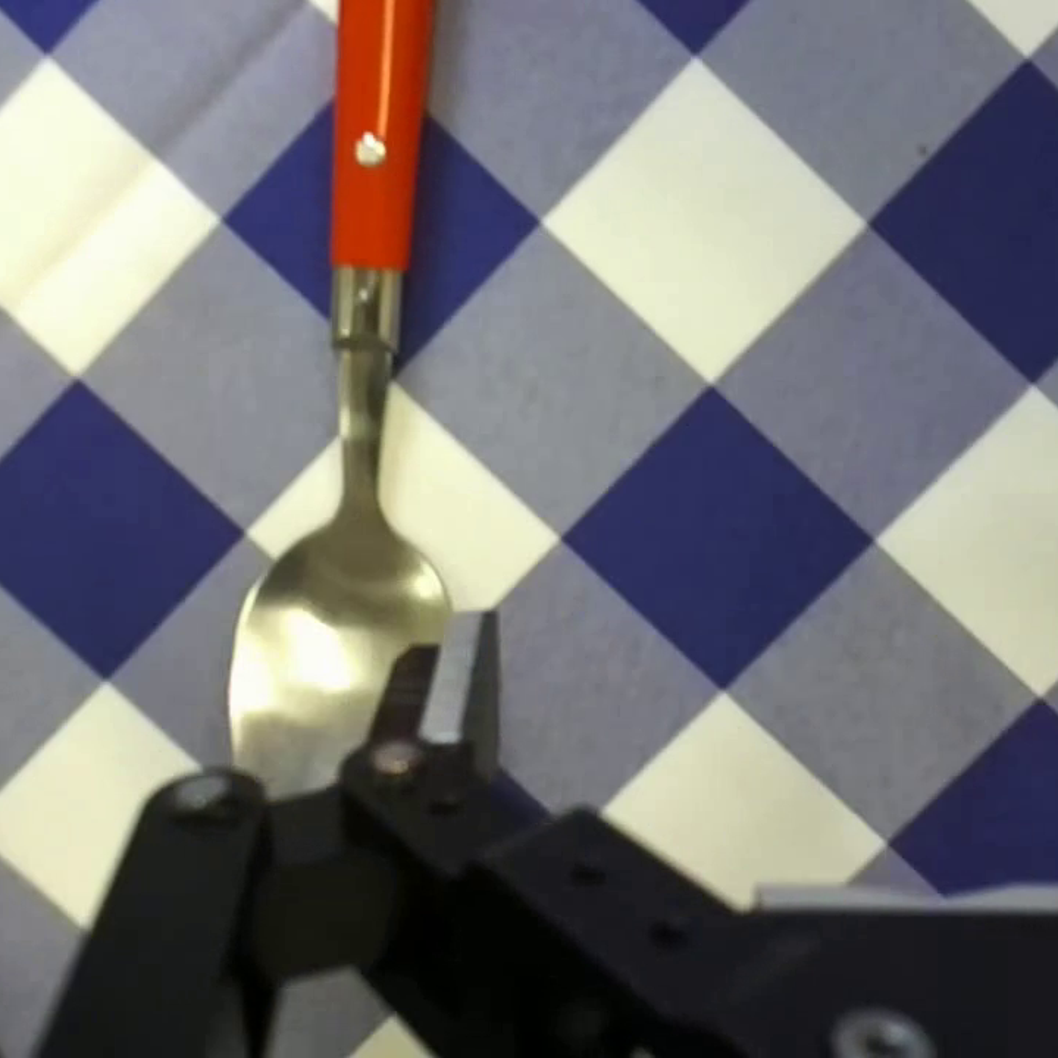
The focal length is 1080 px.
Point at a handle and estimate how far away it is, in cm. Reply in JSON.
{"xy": [359, 222], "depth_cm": 19.2}
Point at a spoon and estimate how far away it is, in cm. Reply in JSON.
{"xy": [346, 604], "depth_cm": 20.9}
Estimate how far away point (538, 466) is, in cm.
20.6
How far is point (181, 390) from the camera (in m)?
0.206
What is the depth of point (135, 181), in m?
0.202
